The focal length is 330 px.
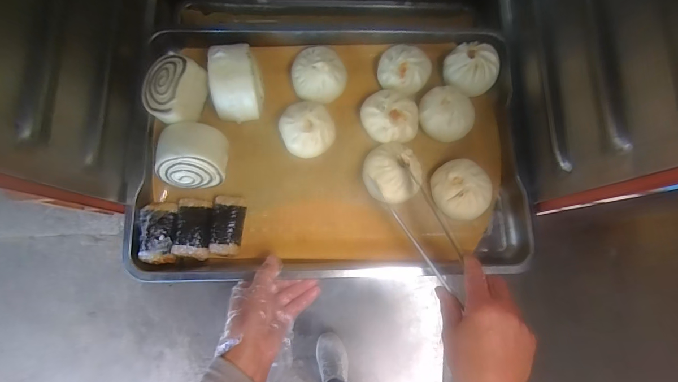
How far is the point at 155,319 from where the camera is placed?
1063 mm

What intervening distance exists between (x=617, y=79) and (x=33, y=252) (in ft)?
4.985

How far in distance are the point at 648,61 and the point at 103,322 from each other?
4.441 ft

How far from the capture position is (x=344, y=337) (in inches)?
45.26

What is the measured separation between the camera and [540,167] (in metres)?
0.466

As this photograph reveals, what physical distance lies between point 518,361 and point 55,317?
1.263 m

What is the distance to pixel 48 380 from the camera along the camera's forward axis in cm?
100.5

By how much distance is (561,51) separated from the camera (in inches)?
16.39

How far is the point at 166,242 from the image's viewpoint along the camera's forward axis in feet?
1.516

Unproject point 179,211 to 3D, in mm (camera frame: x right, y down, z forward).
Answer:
(-230, 29, 480)

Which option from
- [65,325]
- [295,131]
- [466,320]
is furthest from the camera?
[65,325]

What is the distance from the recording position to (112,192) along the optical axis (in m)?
0.437

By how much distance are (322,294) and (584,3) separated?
1021 mm

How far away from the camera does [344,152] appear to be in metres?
0.537

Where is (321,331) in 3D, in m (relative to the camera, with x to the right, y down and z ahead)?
(-0.061, 0.480, 1.127)

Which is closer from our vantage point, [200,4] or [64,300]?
[200,4]

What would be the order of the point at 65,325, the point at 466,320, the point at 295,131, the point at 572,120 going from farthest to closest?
the point at 65,325 → the point at 295,131 → the point at 572,120 → the point at 466,320

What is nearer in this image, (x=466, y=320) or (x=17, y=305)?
(x=466, y=320)

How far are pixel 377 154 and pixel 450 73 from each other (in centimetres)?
18.4

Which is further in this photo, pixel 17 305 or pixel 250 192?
pixel 17 305

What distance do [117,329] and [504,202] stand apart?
1.155 m

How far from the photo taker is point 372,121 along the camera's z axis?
1.664ft

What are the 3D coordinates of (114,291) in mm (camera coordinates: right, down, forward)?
(-699, 312, 1030)
